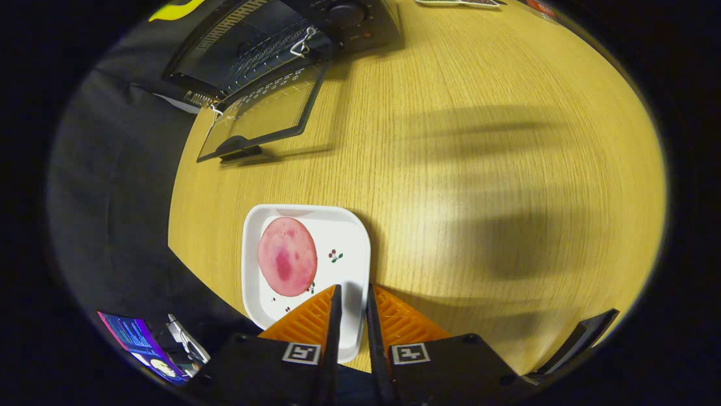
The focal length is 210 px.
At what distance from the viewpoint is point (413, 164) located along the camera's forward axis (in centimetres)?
14.9

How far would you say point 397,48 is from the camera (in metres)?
0.168

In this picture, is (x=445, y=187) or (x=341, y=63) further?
(x=341, y=63)

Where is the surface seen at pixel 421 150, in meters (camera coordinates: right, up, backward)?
(0.045, 0.045, -0.148)

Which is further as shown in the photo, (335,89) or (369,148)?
(335,89)

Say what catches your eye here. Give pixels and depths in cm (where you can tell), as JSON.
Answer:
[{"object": "handle", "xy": [238, 149], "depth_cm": 19.0}, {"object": "black toaster oven", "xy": [327, 3]}, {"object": "white square plate", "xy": [340, 237], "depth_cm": 16.4}, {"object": "wire rack", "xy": [262, 48]}, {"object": "lit screen", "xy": [139, 344]}, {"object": "table", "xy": [489, 126], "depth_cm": 12.4}]

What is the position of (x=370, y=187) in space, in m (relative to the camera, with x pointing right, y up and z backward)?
(0.008, 0.013, -0.163)

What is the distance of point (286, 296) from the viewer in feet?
0.570

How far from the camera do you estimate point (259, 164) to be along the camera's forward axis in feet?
0.790

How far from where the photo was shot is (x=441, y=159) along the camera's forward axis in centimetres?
14.0

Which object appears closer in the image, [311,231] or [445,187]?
[445,187]

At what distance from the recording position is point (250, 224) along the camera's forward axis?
0.198 m

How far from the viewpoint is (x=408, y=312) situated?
4.05 inches

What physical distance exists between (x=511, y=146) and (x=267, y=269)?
0.800ft

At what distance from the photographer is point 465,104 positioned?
134 millimetres

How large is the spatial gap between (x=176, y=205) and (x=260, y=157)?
1.692ft

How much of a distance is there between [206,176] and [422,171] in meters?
0.402

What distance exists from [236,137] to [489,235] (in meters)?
0.263
